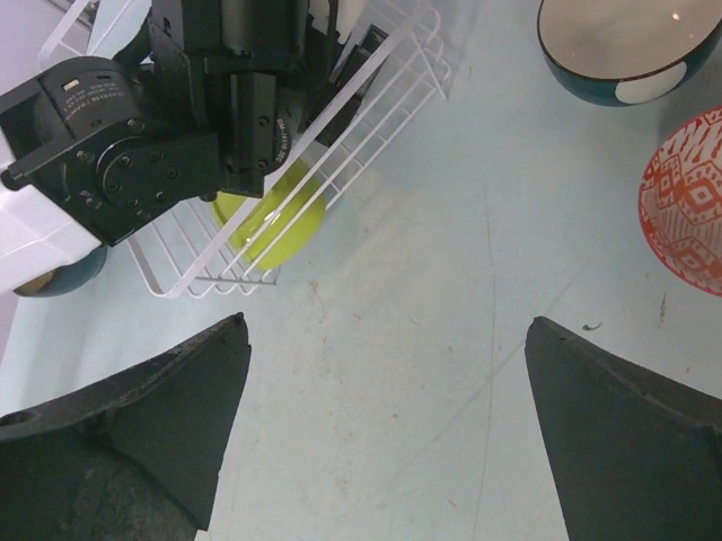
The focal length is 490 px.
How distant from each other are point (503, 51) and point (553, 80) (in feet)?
0.180

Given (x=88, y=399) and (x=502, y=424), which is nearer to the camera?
(x=88, y=399)

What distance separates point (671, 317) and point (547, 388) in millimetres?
233

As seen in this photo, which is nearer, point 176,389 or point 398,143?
point 176,389

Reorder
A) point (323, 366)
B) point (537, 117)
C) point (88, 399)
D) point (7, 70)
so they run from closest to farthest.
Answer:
point (88, 399) → point (537, 117) → point (323, 366) → point (7, 70)

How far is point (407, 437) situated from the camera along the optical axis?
0.374 metres

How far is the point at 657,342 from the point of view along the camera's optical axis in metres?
0.302

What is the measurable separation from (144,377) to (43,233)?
172mm

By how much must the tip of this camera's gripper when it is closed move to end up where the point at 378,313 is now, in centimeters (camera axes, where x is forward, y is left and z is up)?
(26.1, -0.8, -2.0)

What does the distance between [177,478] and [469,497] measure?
0.291 m

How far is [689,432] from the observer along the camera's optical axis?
0.065 m

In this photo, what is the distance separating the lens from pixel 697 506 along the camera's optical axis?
0.064 m

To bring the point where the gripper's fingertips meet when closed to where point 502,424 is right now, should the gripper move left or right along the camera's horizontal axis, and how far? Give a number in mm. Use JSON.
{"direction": "right", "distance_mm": 93}

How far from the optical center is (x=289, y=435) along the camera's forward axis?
0.429 metres

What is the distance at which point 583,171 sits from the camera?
34.9 centimetres

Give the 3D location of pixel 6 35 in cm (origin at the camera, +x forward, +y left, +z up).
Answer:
(74.5, 52.2, 34.7)

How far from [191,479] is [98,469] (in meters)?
0.037

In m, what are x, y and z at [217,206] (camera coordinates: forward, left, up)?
(0.431, 0.124, 0.055)

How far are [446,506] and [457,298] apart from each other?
153 millimetres

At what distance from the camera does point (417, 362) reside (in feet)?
1.256

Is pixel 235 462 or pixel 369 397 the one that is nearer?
pixel 369 397

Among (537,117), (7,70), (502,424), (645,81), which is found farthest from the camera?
(7,70)

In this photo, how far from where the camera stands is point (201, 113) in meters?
0.241

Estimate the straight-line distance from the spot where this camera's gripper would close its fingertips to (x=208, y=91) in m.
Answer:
0.161

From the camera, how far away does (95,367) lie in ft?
1.917

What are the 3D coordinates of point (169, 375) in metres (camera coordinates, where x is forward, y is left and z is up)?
(0.098, 0.038, -0.021)

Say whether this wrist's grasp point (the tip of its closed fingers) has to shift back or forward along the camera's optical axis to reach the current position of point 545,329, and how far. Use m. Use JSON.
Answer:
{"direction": "back", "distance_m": 0.019}
